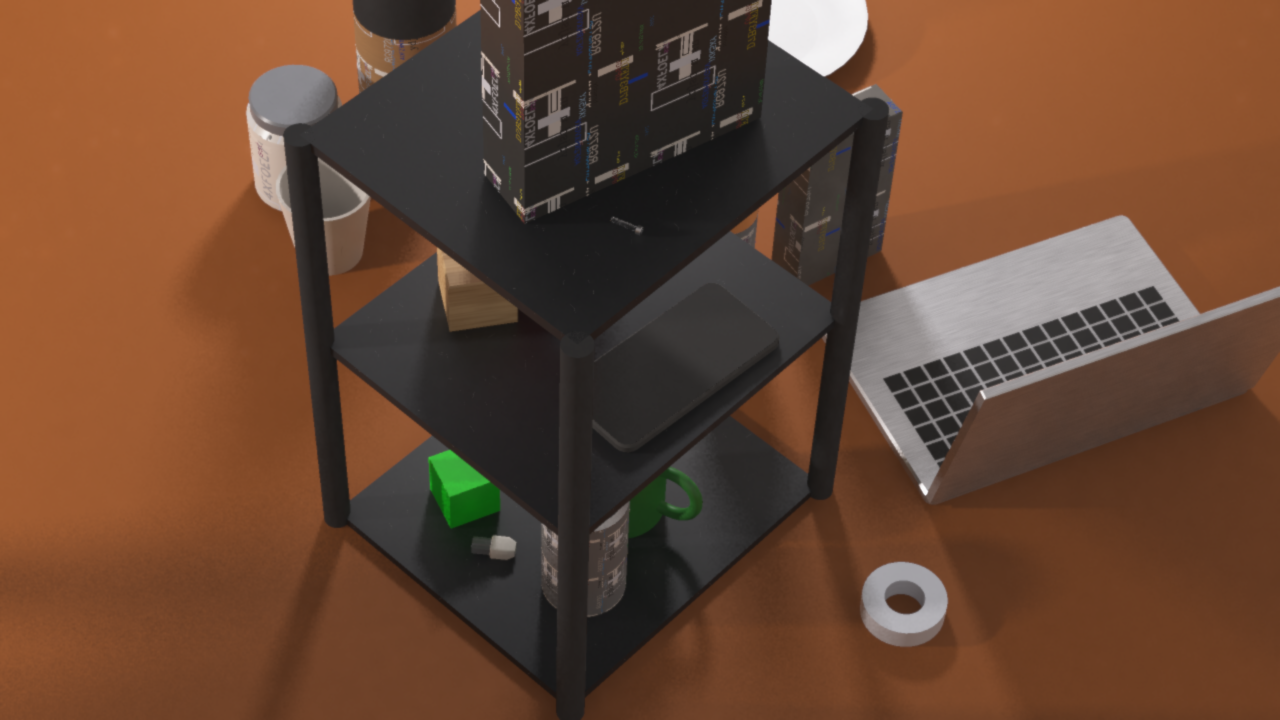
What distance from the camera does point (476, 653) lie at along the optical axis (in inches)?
80.29

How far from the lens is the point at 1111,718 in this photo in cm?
202.0

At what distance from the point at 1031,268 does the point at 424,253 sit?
0.53 m

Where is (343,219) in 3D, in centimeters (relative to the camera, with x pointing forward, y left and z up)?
(220.8, 24.7, 11.7)

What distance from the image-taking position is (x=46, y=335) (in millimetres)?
2224

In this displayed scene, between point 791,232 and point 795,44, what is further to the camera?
point 795,44

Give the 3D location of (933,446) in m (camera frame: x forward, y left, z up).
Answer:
(2.162, -0.240, -0.071)

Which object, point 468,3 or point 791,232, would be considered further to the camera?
point 468,3

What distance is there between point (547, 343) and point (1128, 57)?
0.79 meters

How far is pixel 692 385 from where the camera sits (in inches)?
75.35

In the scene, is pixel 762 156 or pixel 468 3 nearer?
pixel 762 156

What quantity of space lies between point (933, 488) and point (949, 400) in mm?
107

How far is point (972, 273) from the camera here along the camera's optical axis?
228.3 cm

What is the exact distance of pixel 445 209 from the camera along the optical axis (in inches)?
68.32

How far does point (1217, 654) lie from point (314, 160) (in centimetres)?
81.0

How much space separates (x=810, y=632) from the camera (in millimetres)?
2061

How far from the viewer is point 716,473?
2.14m

